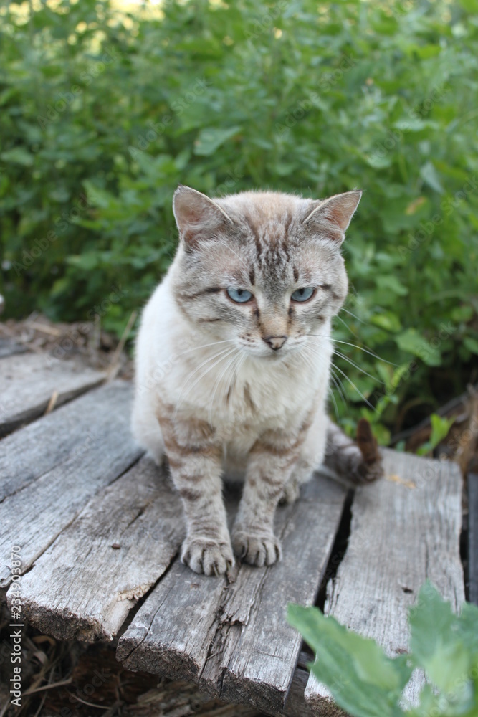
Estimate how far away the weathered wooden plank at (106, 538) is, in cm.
60.4
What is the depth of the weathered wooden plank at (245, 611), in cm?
57.0
